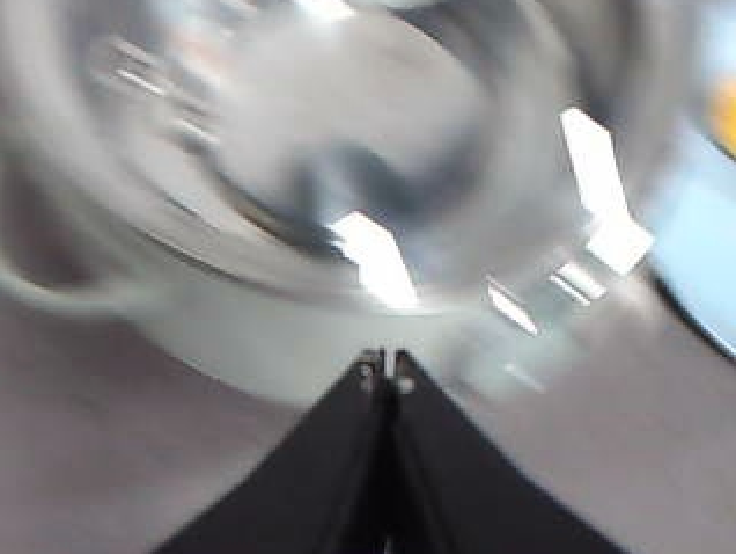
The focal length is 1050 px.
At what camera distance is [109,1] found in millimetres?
376

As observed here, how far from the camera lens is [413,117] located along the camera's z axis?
0.44 m

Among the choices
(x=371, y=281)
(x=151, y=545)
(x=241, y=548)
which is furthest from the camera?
(x=151, y=545)

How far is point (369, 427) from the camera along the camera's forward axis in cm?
11.1

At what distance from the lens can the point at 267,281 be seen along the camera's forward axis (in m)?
0.31

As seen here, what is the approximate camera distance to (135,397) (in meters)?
0.44

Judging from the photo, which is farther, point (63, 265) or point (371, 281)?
point (63, 265)

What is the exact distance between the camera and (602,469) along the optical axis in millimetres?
439

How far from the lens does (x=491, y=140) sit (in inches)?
17.47

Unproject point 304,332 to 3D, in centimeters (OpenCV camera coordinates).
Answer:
(-2.0, 1.7, 33.2)

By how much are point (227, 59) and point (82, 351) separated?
13.6cm

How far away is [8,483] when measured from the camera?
0.42 m

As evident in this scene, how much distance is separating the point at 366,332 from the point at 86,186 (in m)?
0.10

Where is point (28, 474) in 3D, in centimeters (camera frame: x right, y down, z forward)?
(-13.2, 7.6, 42.3)

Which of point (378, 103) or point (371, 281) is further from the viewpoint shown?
point (378, 103)

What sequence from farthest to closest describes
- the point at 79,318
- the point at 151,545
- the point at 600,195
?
the point at 79,318
the point at 151,545
the point at 600,195

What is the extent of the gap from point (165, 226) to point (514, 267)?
0.11 m

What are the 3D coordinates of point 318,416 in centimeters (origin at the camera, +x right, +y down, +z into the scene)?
(-0.5, 1.4, 11.2)

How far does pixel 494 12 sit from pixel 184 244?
0.20 m

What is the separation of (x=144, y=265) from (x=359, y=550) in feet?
0.76

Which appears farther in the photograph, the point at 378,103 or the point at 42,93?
the point at 378,103

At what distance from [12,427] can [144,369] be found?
0.179ft

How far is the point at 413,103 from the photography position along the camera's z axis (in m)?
0.45
